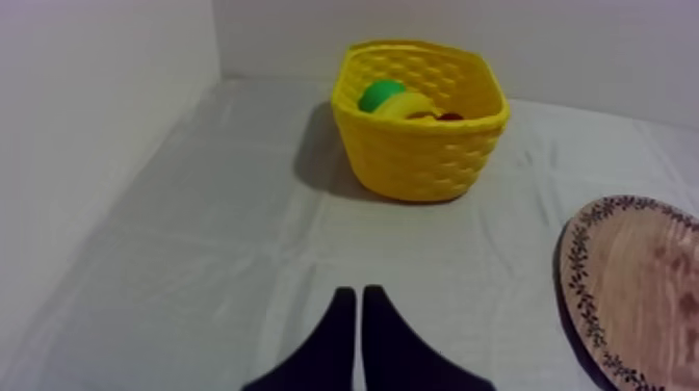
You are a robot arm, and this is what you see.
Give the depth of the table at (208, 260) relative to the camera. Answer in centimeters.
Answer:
Close to 38.7 centimeters.
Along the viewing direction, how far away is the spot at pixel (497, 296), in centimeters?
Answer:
33.6 centimeters, roughly.
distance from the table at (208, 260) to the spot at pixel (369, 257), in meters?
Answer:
It comes to 0.162 meters.
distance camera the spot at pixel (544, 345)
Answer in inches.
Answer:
About 11.5 inches from the camera.
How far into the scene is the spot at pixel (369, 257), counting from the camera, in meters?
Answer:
It's about 0.383 meters away.
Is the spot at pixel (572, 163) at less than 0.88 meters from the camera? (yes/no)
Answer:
yes
